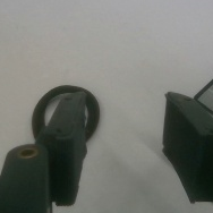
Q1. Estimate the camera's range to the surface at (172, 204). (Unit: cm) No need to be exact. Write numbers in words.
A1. Fourteen centimetres

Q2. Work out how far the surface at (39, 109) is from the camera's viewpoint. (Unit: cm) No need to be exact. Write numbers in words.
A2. Seventeen centimetres

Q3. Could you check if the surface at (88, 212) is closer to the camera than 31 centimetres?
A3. Yes

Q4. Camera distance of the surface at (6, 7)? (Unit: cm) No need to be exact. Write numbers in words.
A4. Twenty-three centimetres

